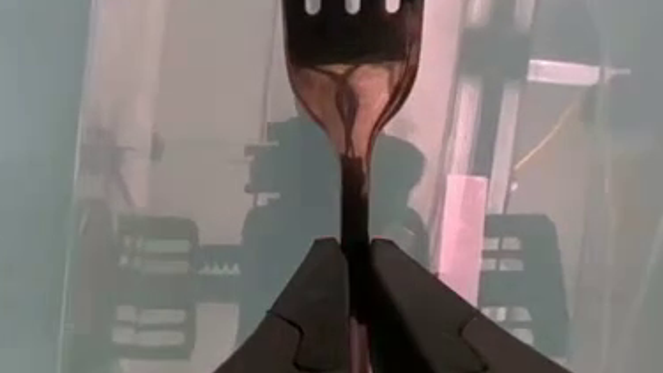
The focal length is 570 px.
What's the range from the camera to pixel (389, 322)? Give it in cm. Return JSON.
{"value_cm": 8.2}

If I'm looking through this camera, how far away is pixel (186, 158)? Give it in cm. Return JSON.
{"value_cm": 13.0}

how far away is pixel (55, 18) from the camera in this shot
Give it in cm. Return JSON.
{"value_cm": 13.0}

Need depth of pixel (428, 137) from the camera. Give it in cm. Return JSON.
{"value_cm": 13.2}

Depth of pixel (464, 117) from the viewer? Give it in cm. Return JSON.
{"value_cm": 13.3}

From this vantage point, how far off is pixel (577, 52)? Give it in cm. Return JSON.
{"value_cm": 13.4}

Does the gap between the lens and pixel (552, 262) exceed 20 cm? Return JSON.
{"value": false}

